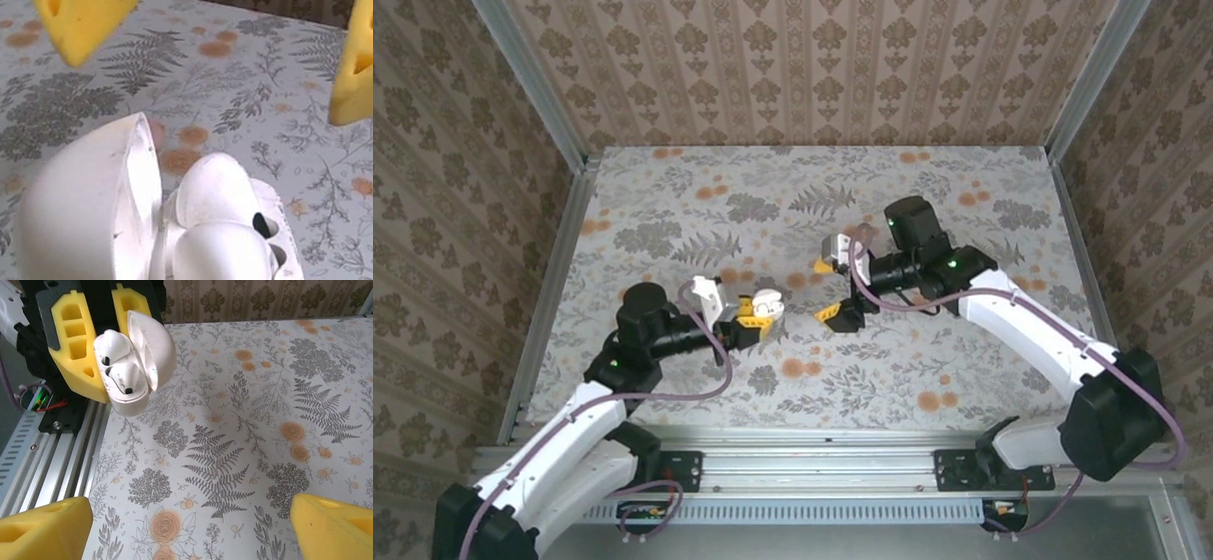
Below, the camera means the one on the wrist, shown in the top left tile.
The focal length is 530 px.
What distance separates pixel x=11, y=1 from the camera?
about 75.4 cm
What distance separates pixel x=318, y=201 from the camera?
about 43.7 cm
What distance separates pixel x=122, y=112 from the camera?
about 53.9 cm
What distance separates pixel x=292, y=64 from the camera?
about 62.2 cm
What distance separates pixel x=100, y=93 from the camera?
about 56.7 cm
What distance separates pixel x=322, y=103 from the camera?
about 55.4 cm
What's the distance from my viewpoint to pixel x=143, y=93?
about 56.7 cm
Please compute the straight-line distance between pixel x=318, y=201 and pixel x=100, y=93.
about 25.9 cm
